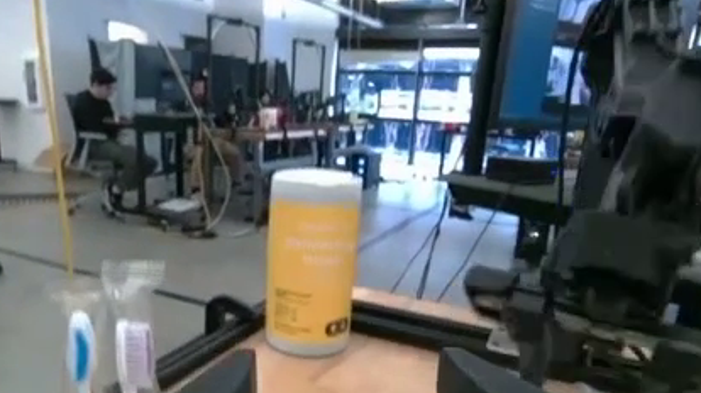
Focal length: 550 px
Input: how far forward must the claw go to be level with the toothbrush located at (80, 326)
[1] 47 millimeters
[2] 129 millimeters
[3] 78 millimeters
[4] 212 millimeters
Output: 2
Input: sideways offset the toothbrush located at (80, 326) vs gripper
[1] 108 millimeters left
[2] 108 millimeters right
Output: 1
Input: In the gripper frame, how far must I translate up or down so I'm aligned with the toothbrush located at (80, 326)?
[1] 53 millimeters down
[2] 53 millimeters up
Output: 1
